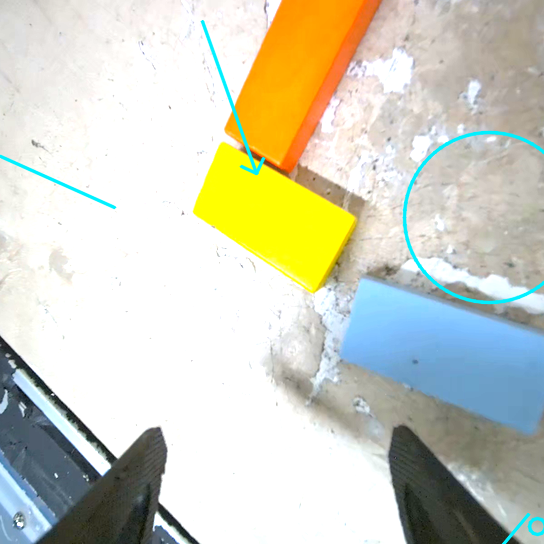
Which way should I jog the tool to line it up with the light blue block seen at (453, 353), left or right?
Right
